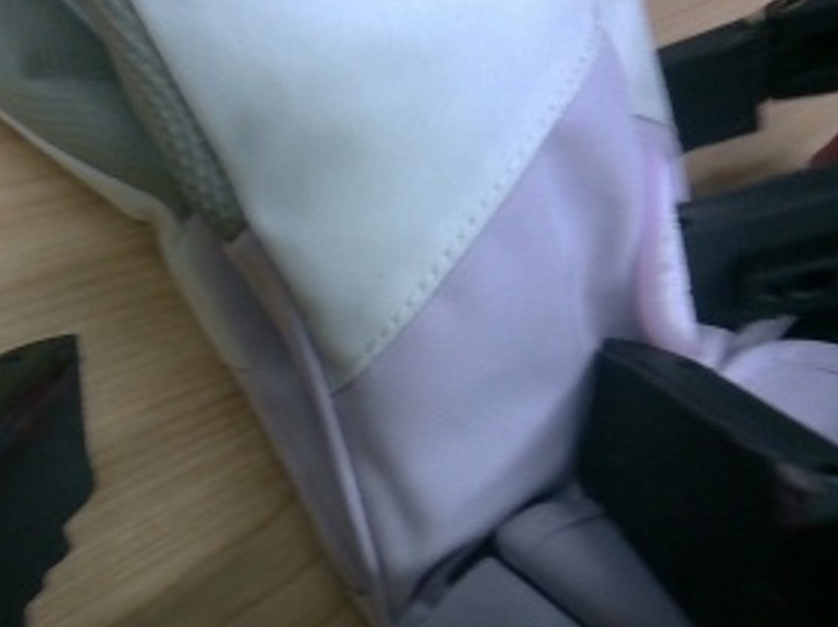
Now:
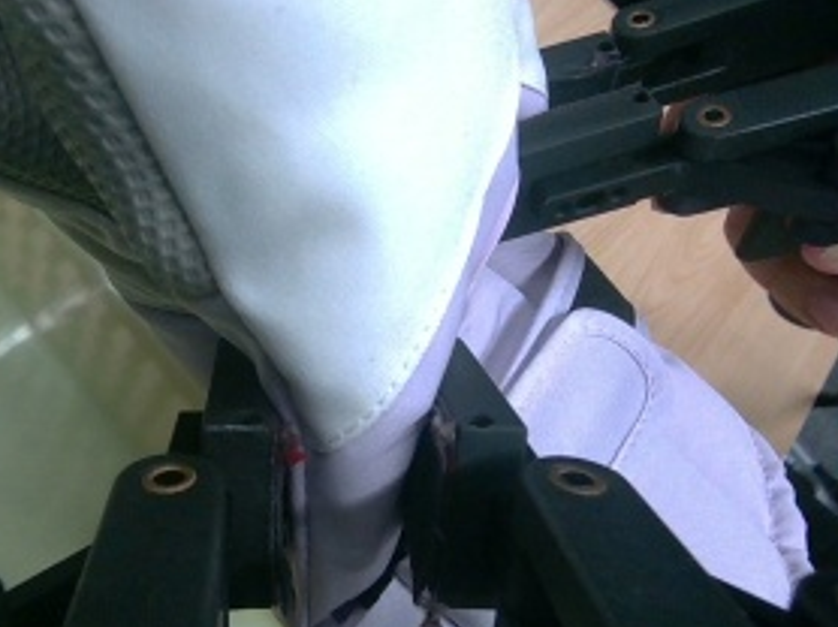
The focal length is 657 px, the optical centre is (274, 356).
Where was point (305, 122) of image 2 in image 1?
moved
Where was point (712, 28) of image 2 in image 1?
moved
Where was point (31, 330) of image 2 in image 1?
out of view
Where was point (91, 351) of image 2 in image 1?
out of view
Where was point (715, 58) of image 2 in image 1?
moved
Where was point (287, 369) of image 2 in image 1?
moved
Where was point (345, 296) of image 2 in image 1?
moved
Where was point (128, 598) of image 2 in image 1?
on the gripper
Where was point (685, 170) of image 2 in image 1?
moved
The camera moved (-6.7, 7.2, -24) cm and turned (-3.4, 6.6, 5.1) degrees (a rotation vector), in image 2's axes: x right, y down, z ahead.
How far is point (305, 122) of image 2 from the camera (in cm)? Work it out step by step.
Match in image 1: it moved, so can't triangulate
Estimated depth ≈ 6.7 cm
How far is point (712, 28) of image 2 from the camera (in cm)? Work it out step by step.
Match in image 1: it moved, so can't triangulate
Estimated depth ≈ 13.0 cm
